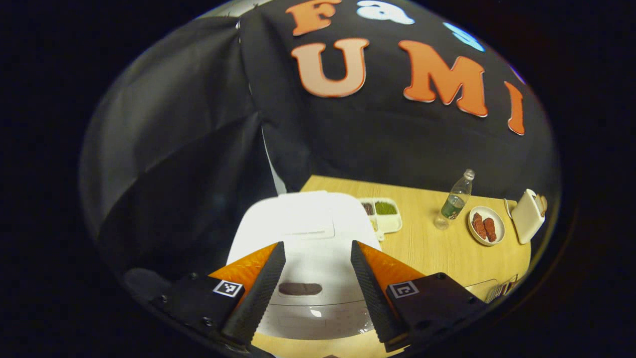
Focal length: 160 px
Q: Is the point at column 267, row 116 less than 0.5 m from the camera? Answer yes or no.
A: No.
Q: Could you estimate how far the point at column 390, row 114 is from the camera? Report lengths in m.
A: 0.481 m.
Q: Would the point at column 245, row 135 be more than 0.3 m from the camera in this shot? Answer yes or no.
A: Yes.
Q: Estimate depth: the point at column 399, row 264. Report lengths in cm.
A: 9.5 cm.
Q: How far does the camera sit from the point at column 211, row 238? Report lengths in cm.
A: 62.0 cm.
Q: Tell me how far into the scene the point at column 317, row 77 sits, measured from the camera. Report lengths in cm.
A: 52.0 cm.
